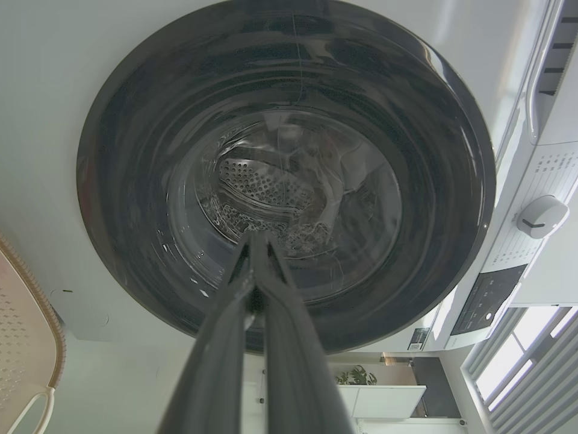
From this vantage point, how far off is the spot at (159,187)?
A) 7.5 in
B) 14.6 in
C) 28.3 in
B

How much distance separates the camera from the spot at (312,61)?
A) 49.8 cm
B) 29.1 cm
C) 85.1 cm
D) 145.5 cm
B

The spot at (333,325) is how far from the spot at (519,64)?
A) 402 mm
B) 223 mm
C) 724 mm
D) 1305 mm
A

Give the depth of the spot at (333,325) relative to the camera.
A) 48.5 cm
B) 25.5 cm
A

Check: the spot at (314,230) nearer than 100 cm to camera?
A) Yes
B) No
A

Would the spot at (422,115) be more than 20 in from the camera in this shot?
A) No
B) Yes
A

